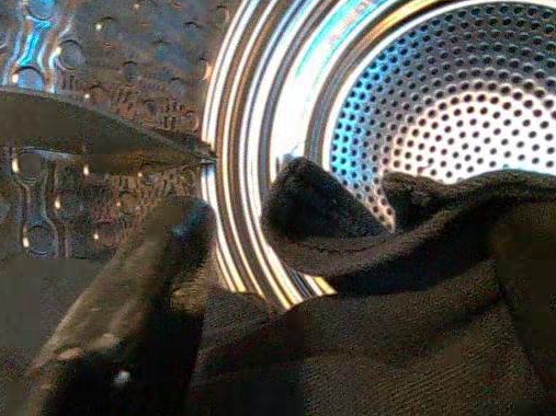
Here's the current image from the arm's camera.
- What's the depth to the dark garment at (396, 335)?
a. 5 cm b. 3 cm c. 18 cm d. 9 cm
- d.
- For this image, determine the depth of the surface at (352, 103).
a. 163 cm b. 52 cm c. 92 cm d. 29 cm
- b.
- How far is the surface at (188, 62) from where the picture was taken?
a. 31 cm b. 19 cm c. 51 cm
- c.
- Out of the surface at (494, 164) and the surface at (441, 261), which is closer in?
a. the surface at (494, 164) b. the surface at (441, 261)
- b.
